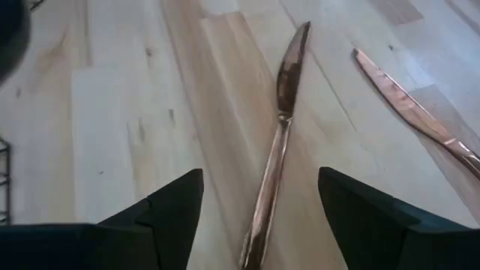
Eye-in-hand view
Input: How far is the copper-coloured knife located at (x=406, y=105) laterally from where the fingertips are in cm? Return JSON. Use signs: + is right.
Output: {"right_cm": 12.9}
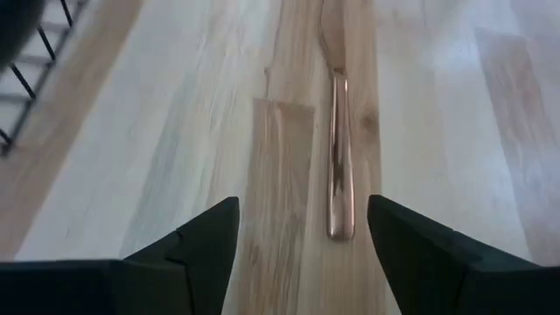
Input: How far is the slim copper utensil located at (x=341, y=219) laterally from where the fingertips are in cm? Return JSON. Count right as positive.
Output: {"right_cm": 2.3}
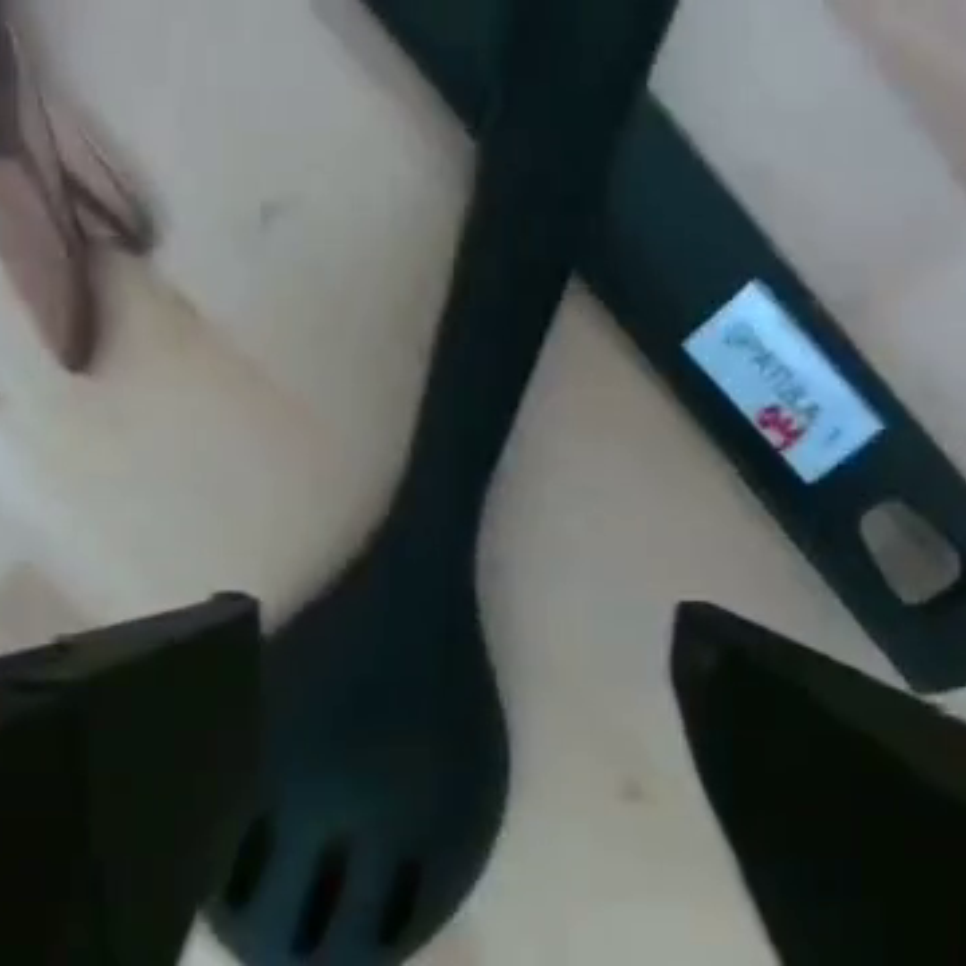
Input: How far is the round black turner located at (x=368, y=841) laterally from where the fingertips are in cm? Return JSON. Positive means right.
Output: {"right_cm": -1.5}
